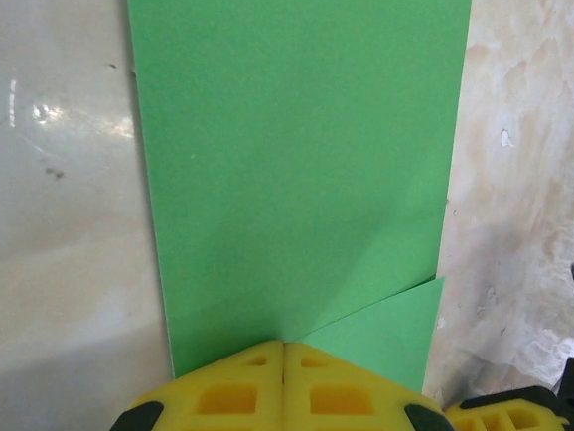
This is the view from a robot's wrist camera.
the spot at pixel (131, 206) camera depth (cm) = 6
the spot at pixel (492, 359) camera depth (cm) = 21
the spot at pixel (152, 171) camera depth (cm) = 6
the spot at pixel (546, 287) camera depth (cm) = 26
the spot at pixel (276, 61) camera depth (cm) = 8
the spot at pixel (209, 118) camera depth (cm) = 7
